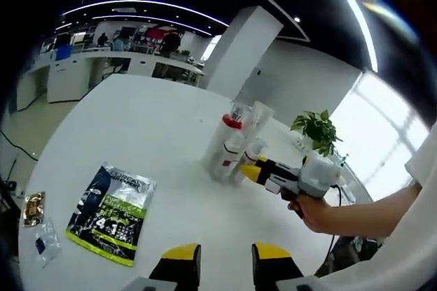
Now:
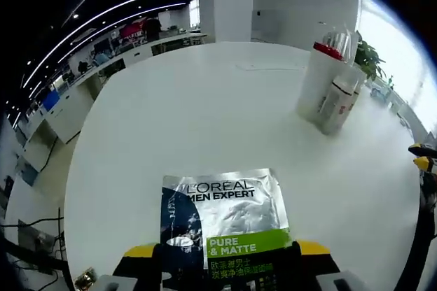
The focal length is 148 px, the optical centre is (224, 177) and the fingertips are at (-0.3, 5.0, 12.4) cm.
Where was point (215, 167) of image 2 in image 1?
[132, 170]
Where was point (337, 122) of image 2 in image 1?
[225, 173]
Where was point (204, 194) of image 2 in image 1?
[117, 177]
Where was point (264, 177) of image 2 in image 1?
[149, 184]
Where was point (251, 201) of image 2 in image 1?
[135, 190]
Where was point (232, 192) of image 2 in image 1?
[129, 182]
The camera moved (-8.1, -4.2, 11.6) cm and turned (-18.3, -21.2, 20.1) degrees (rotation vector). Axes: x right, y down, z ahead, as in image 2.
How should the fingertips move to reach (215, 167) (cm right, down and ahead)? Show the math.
Same point in image 1: (132, 170)
Lens distortion: too large to triangulate
Depth ≈ 16.3 cm
Right of the camera = (x − centre x) × depth ÷ focal length = (215 − 224) × 16.3 ÷ 148 = -1.0 cm
Down from the camera = (y − centre y) × depth ÷ focal length = (167 − 177) × 16.3 ÷ 148 = -1.1 cm
Offset = (right, down, depth) − fingertips = (-1.0, -1.1, 16.3) − (-0.3, 5.0, 12.4) = (-0.7, -6.1, 3.9) cm
Between the fingers? no
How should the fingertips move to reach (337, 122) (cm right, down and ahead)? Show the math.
Same point in image 1: (225, 173)
Lens distortion: too large to triangulate
Depth ≈ 16.0 cm
Right of the camera ≈ 16.6 cm
Down from the camera ≈ -8.2 cm
Offset = (right, down, depth) − fingertips = (16.6, -8.2, 16.0) − (-0.3, 5.0, 12.4) = (16.9, -13.2, 3.6) cm
Between the fingers? no
